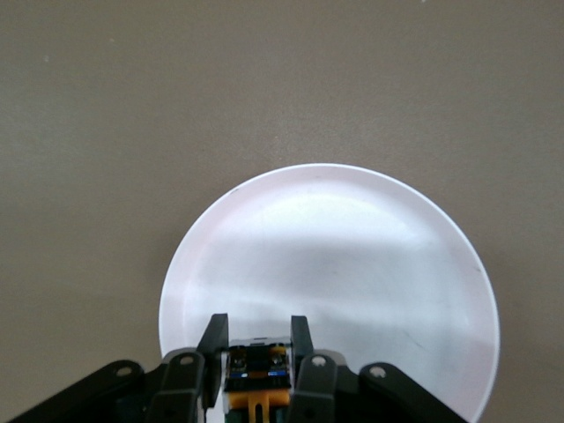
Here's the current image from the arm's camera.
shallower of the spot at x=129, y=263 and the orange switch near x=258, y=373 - The orange switch near x=258, y=373.
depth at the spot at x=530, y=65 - 18.8 centimetres.
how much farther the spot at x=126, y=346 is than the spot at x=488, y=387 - 4.7 centimetres.
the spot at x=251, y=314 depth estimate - 20.6 centimetres.
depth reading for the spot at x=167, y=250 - 21.9 centimetres.
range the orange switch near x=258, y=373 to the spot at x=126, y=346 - 13.3 centimetres.
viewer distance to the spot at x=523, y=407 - 19.3 centimetres.
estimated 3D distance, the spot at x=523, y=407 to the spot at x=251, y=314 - 16.5 centimetres.
